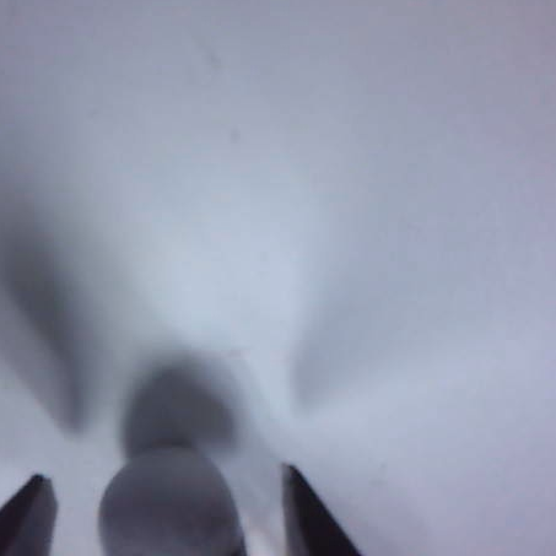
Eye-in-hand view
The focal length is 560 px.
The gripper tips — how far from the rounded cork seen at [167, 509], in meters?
approximately 0.004m

